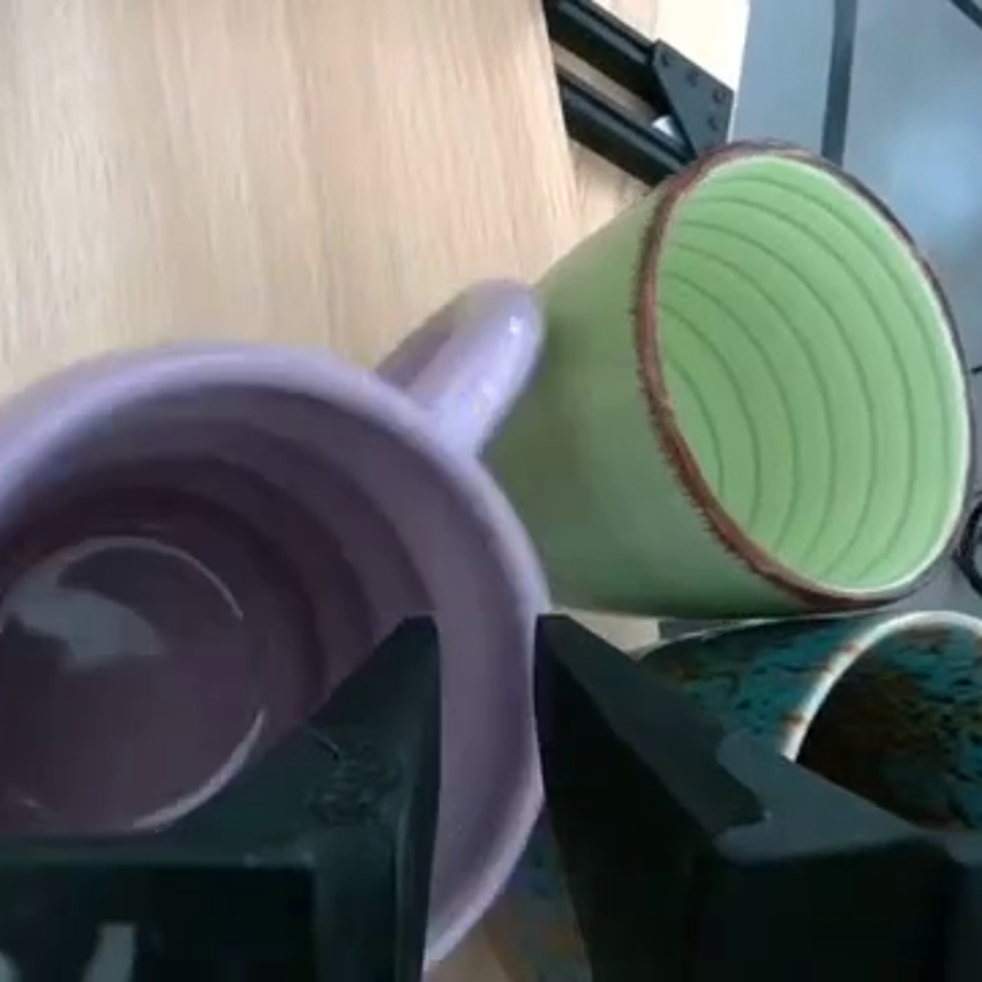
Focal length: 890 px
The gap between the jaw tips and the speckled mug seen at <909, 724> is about 116 mm.
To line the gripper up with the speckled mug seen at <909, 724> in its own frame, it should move 90 mm right and 50 mm down.
